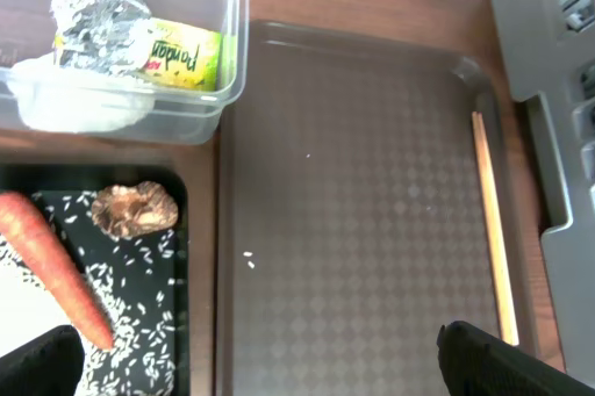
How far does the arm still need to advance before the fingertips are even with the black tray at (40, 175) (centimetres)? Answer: 19.6 cm.
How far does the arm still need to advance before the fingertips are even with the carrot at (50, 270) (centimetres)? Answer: 14.9 cm.
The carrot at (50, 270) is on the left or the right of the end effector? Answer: Left.
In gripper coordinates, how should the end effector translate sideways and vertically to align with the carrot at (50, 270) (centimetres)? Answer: 15.0 cm to the left, 8.4 cm down.
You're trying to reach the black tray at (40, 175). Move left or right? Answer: Left.
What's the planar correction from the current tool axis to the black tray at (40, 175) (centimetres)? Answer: 16.8 cm to the left, 3.0 cm down.
